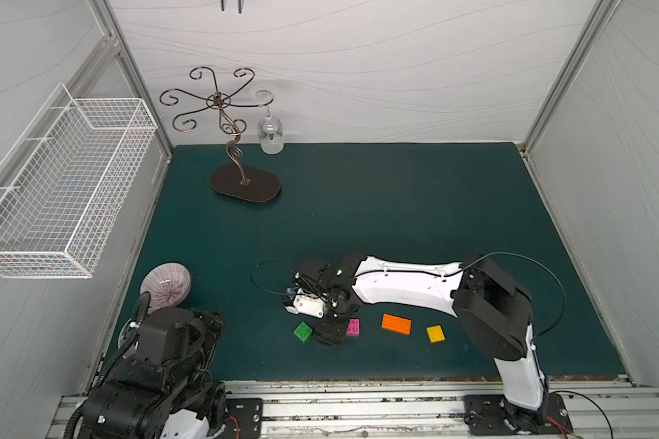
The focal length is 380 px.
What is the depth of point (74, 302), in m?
0.816
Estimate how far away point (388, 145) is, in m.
1.247
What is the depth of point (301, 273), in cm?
70.2
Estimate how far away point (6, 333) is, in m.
0.646
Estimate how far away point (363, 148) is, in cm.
125.4
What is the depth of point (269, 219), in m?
1.073
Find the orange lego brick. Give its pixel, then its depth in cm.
(401, 326), 86.4 cm
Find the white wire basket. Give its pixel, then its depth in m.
(55, 204), 0.697 m
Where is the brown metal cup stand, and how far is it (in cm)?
(252, 183), 112.2 cm
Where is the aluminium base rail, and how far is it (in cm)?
(431, 412), 76.4 cm
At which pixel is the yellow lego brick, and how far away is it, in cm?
(435, 333), 85.5 cm
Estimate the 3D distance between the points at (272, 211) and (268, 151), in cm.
18.2
